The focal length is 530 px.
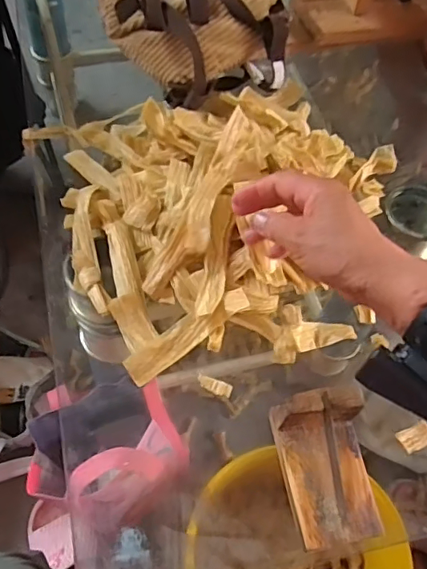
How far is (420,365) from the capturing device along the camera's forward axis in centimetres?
35.6

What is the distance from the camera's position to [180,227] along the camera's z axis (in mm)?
494

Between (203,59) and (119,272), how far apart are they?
26.9 centimetres

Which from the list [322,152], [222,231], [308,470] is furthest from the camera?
[322,152]

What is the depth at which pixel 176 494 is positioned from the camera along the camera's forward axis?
71.1cm

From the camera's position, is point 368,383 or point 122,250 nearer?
point 368,383

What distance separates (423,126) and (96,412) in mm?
924

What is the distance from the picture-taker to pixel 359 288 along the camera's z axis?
14.14 inches

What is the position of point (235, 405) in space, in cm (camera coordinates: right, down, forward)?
(3.7, 20.9, 90.4)

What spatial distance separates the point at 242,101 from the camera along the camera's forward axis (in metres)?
0.596

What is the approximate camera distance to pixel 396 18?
695 mm

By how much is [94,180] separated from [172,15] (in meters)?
0.193

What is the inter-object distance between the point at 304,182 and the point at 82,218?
226mm

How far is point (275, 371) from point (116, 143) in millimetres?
516

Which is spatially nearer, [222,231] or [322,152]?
[222,231]

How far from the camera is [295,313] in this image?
0.487 metres

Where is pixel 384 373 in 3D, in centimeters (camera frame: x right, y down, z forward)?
(11.9, 6.3, 37.1)

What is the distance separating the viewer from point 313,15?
2.231 ft

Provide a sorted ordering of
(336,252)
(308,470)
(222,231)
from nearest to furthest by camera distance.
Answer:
1. (336,252)
2. (308,470)
3. (222,231)

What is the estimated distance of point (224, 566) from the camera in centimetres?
37.6

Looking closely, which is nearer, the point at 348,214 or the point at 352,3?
the point at 348,214

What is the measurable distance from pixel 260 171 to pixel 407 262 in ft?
0.776

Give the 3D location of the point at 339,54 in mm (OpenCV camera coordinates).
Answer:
(298, -542, 1330)
